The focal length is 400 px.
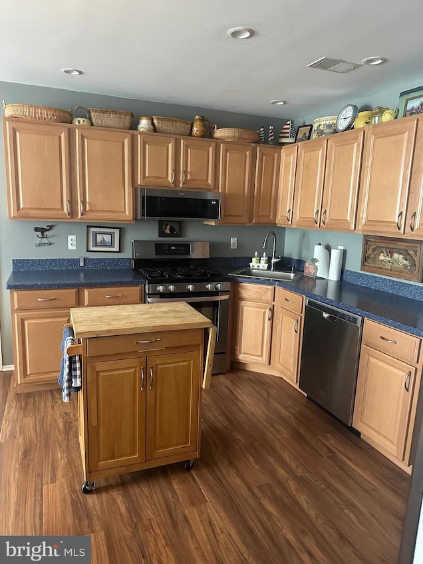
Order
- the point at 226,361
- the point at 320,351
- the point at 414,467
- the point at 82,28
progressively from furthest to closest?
the point at 226,361 > the point at 320,351 > the point at 82,28 > the point at 414,467

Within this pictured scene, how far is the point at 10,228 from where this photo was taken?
3.57 m

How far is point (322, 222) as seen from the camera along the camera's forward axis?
3.53 m

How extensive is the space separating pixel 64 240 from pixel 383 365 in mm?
2881

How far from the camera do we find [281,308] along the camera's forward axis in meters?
3.62

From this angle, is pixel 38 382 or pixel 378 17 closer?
pixel 378 17

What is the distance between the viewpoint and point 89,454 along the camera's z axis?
6.90 feet

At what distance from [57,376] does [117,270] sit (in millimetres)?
1111

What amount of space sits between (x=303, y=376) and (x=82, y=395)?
1869 millimetres

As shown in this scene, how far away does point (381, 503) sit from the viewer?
2.20 m

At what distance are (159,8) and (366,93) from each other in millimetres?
2016

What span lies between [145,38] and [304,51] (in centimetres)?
98

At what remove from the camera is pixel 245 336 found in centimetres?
384

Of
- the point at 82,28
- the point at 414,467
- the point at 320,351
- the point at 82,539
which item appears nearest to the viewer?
the point at 414,467

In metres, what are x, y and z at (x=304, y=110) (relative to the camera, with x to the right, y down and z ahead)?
(0.92, -1.70, 3.98)

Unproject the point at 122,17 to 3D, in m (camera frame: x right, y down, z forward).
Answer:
(-0.48, -1.42, 2.15)

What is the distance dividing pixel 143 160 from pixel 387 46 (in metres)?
2.06

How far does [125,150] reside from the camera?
138 inches

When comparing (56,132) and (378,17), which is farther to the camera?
(56,132)

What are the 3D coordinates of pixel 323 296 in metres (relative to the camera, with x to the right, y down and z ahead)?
(0.85, 0.11, 3.04)

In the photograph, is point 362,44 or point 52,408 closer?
point 362,44

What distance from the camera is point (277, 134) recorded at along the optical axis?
14.3ft

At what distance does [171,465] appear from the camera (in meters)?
2.44
